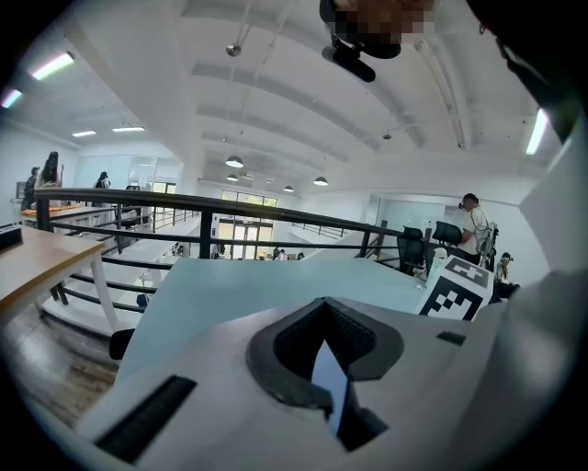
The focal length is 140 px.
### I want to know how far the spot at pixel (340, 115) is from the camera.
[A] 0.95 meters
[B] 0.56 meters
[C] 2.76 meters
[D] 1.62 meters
[C]

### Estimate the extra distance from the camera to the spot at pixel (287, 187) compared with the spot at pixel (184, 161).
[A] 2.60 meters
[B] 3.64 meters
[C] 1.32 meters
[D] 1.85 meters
[A]

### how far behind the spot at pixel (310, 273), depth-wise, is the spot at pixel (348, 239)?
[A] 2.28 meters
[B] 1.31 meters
[A]

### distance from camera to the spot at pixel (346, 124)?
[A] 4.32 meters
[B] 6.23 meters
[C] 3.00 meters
[C]

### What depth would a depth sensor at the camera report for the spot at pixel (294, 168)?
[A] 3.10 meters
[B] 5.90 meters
[B]

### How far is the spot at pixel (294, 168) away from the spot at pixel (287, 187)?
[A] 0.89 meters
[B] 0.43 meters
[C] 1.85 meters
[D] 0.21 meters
[A]

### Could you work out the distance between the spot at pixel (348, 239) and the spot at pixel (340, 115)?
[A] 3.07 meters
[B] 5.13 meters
[A]

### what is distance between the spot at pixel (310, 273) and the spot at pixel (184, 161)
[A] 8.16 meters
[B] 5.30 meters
[B]

